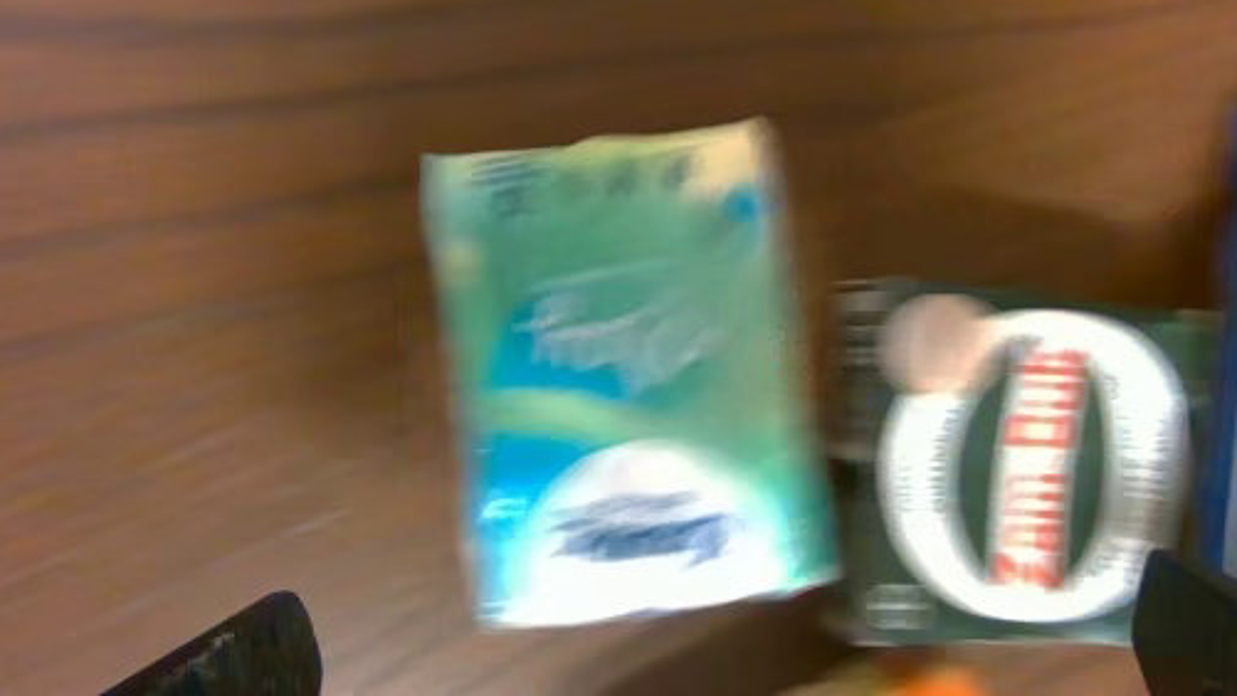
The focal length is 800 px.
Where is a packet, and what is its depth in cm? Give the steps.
Location: (1030, 401)
Endpoints: (1028, 294), (1028, 638)
Apparent span = 638 - 294 = 344 px
Physical span ≈ 5.9 cm
Depth = focal length · physical span / apparent span = 800 · 5.9 / 344 = 13.7 cm
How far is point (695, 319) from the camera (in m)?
0.13
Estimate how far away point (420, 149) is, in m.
0.14
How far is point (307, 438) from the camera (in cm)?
13.8
